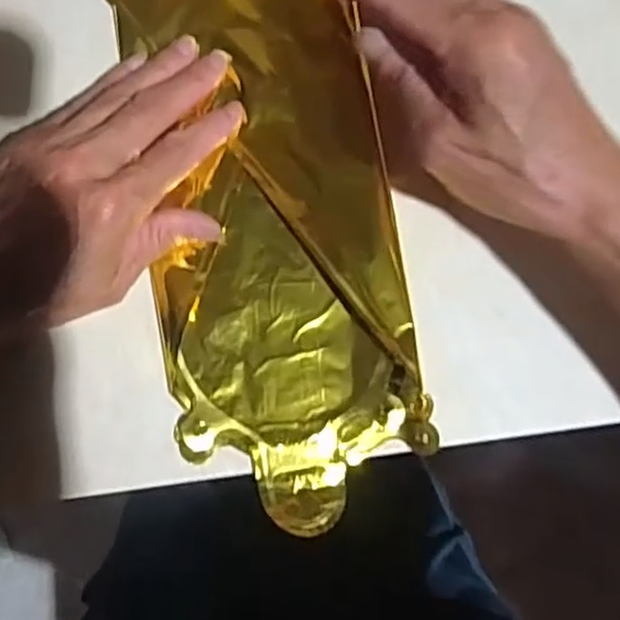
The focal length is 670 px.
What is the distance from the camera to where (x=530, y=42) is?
26.7cm

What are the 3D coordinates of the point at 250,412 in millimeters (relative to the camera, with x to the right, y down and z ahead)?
(-32, 47, 334)

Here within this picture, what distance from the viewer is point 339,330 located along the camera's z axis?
0.341m

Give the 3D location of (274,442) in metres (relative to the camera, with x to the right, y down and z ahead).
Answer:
(-0.020, 0.060, 0.334)

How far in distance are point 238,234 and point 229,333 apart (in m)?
0.050

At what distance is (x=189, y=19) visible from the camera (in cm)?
33.8

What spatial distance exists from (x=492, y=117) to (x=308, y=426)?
6.54 inches

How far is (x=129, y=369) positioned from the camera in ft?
1.078

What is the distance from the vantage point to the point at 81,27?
0.331 metres

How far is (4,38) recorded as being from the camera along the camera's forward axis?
1.066 ft

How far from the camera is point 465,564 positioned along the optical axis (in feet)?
1.810

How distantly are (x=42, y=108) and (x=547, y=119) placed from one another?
24.4 cm

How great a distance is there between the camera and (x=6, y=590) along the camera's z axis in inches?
42.94

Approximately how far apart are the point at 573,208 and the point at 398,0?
0.365 feet

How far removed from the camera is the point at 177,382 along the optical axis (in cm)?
32.9

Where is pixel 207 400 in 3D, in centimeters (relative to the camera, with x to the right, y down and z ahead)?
(-5.2, 4.1, 33.0)

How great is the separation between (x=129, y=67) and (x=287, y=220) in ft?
0.380
